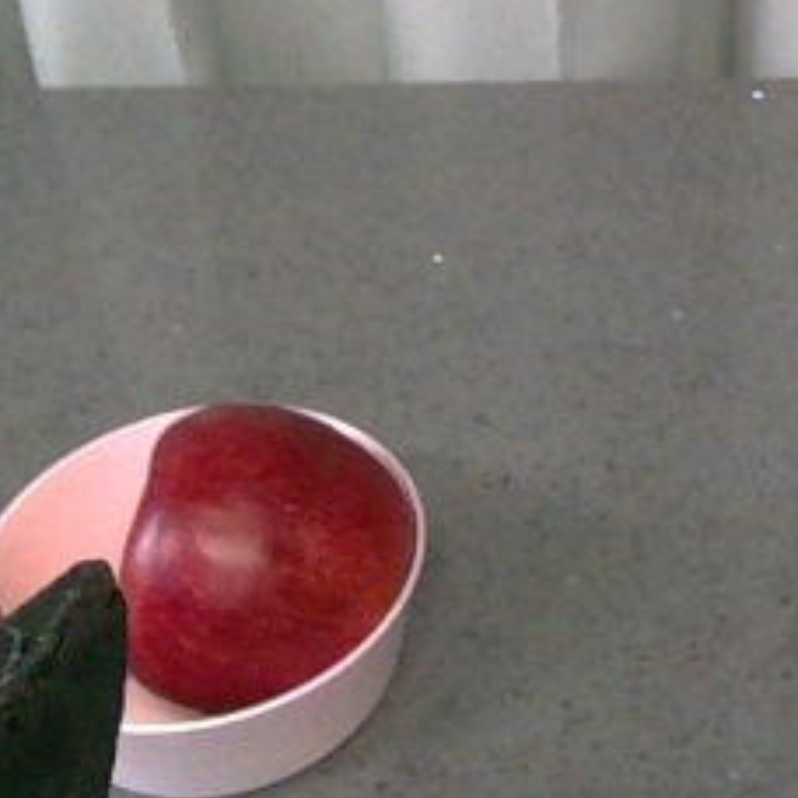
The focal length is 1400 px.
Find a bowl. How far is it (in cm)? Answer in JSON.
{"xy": [75, 509], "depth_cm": 41.8}
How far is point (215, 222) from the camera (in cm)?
61.8
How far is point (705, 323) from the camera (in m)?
0.547
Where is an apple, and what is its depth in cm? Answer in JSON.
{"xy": [271, 544], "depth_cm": 34.8}
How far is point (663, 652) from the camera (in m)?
0.405
